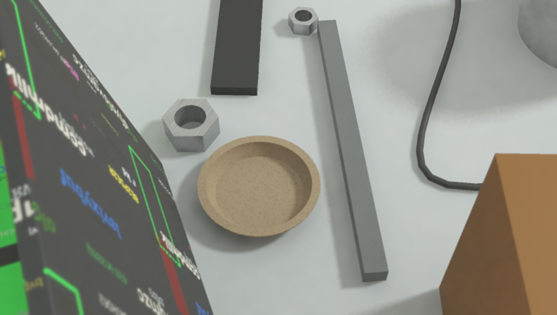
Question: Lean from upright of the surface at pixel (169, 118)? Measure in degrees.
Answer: 90°.

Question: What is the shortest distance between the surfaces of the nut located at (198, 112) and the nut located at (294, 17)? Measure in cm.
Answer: 8.1 centimetres.

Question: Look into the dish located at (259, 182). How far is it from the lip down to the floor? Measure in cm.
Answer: 0.7 centimetres.

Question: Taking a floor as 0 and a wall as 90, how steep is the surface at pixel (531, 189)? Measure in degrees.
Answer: 0°.

